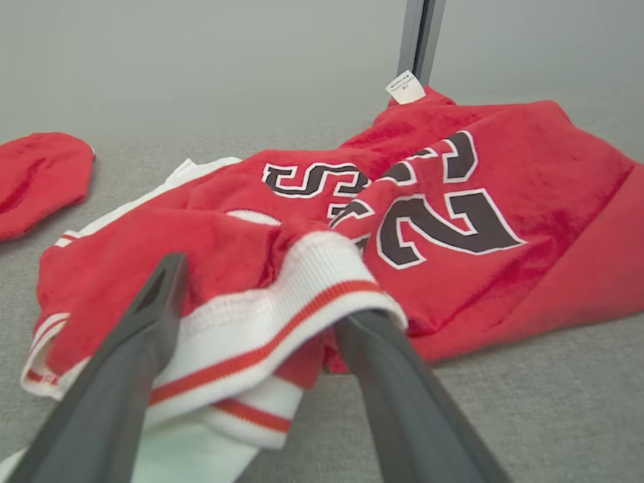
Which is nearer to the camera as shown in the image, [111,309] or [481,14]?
[111,309]

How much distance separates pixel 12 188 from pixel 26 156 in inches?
1.56

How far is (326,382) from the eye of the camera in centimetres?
16.4

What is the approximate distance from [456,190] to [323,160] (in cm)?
8.0

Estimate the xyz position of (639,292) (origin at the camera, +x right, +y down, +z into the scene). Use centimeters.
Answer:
(14.7, 2.4, 18.6)

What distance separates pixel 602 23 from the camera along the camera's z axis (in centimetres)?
69.6

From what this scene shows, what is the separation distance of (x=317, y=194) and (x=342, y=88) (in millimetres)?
562

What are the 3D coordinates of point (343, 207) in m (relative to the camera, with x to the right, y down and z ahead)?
(0.011, -0.017, 0.197)

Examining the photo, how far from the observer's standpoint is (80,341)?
11.6cm

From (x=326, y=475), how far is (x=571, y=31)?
33.62 inches

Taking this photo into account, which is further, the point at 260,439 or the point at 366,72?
the point at 366,72

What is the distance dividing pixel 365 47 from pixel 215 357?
2.247 feet

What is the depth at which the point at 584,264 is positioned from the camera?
18.1cm

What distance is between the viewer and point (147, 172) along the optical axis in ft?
0.974

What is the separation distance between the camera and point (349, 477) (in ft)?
0.459

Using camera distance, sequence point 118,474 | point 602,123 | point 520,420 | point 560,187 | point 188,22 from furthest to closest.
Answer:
point 188,22 > point 602,123 > point 560,187 > point 520,420 > point 118,474

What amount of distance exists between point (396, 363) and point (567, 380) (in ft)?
0.459

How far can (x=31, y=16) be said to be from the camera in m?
0.526

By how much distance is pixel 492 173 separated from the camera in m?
0.233

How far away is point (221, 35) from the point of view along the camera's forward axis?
0.603 metres

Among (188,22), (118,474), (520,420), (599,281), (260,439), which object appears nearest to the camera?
(118,474)

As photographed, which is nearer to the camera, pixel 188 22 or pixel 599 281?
pixel 599 281

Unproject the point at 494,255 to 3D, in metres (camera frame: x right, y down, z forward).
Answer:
(0.086, 0.007, 0.197)
